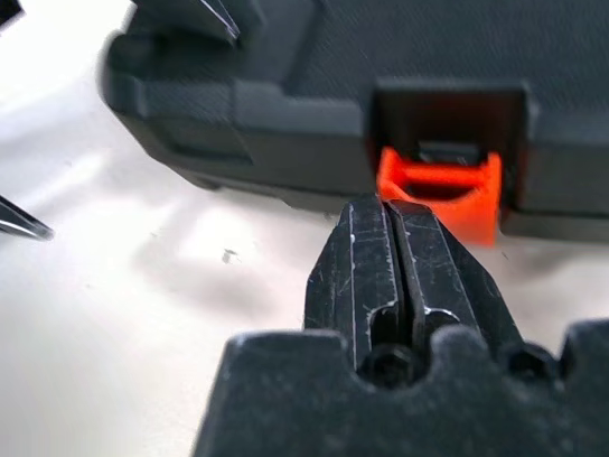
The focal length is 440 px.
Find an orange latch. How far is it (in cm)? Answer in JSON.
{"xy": [474, 215], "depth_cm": 11.8}
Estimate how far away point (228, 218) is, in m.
0.179
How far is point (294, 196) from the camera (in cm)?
16.2
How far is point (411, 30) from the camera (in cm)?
12.4
